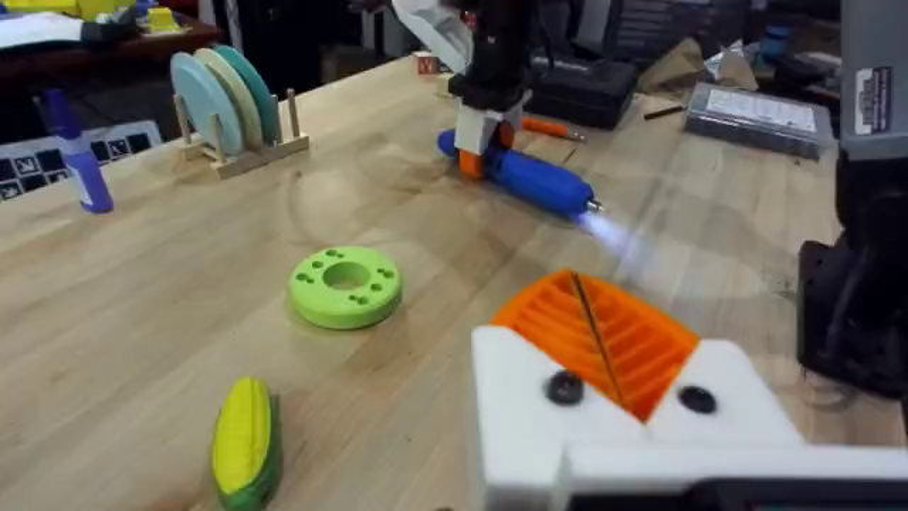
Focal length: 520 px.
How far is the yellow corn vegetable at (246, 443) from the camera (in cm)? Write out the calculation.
Real size ≈ 3.6 cm
Edges: (212, 443), (280, 443)
Size in the image = 280 - 212 = 68 px
Depth = focal length × real size / size in the image = 520 × 3.6 / 68 = 27.5 cm
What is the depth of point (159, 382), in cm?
34.7
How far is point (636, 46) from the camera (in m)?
1.732
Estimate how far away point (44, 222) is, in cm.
48.5
